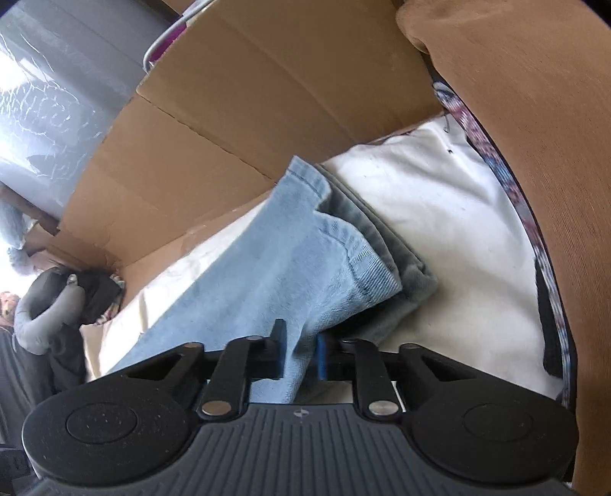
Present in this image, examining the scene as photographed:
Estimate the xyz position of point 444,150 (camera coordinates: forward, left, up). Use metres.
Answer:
(0.195, -0.116, 0.092)

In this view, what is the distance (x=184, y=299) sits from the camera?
0.317 metres

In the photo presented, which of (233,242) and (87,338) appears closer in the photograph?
(233,242)

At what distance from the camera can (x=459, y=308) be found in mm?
146

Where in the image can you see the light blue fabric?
(306, 267)

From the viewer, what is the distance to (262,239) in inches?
11.03

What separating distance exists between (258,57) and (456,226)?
203mm

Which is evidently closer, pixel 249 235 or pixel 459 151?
pixel 459 151

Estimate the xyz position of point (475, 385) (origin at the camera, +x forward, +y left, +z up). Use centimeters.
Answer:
(5.8, -4.5, -3.2)

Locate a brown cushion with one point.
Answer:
(516, 153)

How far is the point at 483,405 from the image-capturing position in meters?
0.051

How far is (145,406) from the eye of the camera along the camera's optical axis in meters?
0.050

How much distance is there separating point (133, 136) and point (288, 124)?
0.189 metres

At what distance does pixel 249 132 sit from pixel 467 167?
207mm

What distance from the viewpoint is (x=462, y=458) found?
3.8cm

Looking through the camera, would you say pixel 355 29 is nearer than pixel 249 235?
Yes

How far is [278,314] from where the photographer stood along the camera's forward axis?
8.43 inches

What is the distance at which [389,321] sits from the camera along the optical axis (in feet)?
0.470

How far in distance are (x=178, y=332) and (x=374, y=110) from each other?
31.7 centimetres
